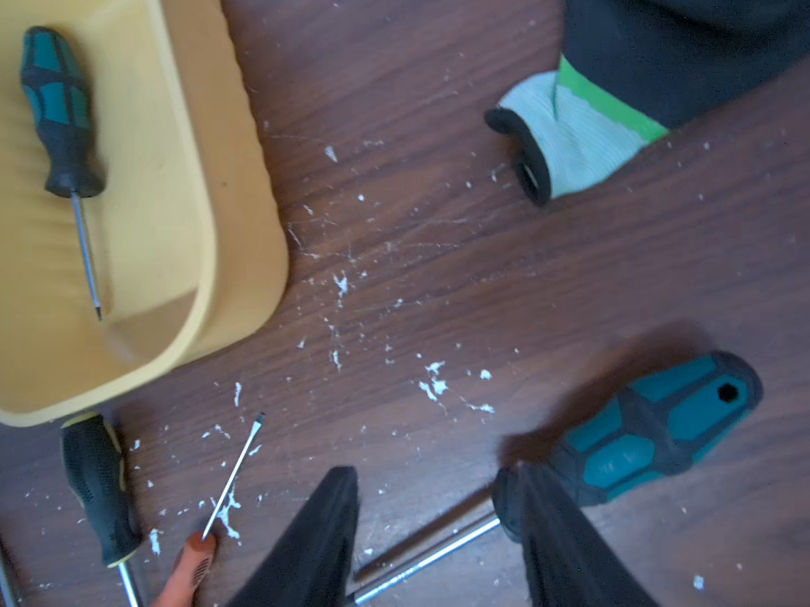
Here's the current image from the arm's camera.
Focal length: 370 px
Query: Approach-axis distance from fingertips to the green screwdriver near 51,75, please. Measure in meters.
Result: 0.19 meters.
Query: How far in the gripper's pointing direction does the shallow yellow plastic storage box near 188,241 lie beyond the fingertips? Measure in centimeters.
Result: 16 centimeters.
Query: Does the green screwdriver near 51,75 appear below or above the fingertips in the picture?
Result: Above.
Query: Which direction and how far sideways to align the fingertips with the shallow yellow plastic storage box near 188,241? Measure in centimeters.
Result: 15 centimeters to the left.
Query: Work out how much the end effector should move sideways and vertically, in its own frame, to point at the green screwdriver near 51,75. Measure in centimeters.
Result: 23 centimeters to the left, 9 centimeters up.
